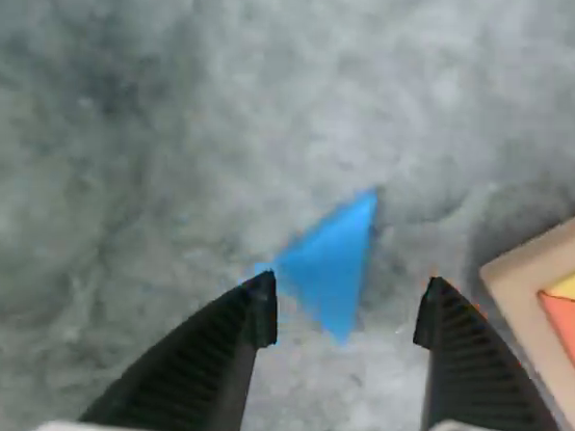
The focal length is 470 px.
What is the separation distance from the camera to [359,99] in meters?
0.129

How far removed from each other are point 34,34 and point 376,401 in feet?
0.498

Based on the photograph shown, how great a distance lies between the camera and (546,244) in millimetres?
130

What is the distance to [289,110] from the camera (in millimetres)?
131

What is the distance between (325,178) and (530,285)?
0.064 m

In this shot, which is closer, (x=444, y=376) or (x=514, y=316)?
(x=444, y=376)

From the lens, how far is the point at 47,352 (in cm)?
16.3

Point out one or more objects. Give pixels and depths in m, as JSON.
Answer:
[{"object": "blue triangle", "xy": [331, 265], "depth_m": 0.141}]

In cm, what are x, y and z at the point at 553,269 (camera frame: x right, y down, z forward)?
(7.2, 1.5, 12.8)

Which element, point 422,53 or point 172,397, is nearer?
point 172,397

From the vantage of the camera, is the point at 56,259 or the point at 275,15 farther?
the point at 56,259

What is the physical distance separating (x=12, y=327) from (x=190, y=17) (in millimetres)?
116

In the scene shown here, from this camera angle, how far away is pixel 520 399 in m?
0.085

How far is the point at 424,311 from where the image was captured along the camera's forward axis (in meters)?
0.115

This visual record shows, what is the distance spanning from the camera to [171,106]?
133 mm

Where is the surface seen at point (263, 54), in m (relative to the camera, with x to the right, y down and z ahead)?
(-0.006, -0.044, 0.127)

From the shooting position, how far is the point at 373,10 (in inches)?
4.81

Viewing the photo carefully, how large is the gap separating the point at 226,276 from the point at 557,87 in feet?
0.359
